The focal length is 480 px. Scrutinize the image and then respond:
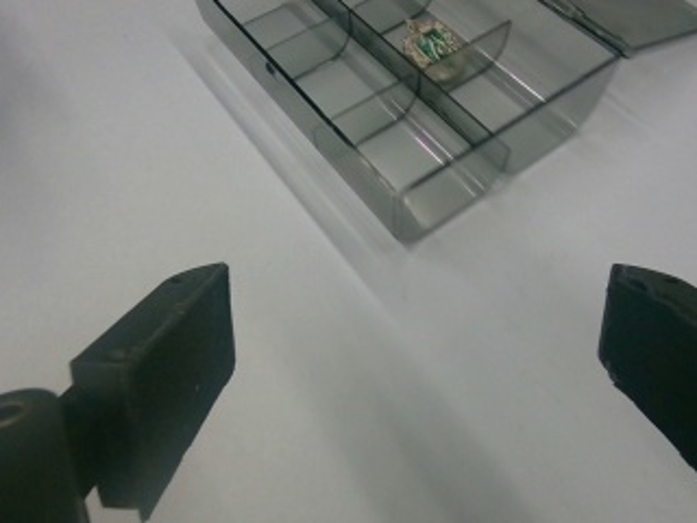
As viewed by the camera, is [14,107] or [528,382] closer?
[528,382]

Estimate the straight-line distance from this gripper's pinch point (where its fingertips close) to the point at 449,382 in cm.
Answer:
8.2

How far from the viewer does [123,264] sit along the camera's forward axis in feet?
0.711

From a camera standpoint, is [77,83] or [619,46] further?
[77,83]

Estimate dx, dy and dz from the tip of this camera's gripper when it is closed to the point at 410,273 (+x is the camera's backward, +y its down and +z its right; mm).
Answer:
(-90, -1, 11)

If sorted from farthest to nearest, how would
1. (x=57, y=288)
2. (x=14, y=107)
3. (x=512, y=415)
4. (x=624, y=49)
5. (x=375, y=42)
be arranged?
(x=14, y=107) > (x=375, y=42) > (x=57, y=288) > (x=624, y=49) > (x=512, y=415)

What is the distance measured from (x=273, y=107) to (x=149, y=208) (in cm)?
8.2

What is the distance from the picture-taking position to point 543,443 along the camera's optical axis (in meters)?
0.166

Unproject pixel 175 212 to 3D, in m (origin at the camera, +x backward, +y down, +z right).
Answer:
(-0.228, -0.023, -0.081)

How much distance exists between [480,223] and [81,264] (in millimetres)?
180

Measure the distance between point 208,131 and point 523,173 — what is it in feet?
0.526

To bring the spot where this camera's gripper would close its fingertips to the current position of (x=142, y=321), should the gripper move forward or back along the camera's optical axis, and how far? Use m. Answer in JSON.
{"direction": "back", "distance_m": 0.038}

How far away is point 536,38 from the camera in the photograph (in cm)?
23.2

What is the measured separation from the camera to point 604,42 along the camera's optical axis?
197 mm

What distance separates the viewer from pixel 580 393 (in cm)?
17.3

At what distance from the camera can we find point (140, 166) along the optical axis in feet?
0.795

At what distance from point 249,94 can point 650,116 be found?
8.20 inches

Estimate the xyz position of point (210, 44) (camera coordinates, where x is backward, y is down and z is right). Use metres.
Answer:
(-0.281, -0.127, -0.080)

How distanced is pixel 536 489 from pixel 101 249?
0.206 m

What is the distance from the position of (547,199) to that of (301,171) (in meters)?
0.117

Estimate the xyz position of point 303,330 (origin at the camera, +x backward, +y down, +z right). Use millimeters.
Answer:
(-195, 28, -18)

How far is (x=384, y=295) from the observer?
7.81 inches

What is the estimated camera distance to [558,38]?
218mm

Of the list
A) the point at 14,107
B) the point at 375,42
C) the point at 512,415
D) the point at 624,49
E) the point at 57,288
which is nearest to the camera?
the point at 512,415

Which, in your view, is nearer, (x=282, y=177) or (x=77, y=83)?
(x=282, y=177)

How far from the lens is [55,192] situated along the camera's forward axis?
239mm

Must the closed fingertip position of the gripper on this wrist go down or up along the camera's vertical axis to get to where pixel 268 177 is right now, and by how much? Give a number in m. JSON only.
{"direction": "up", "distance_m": 0.047}
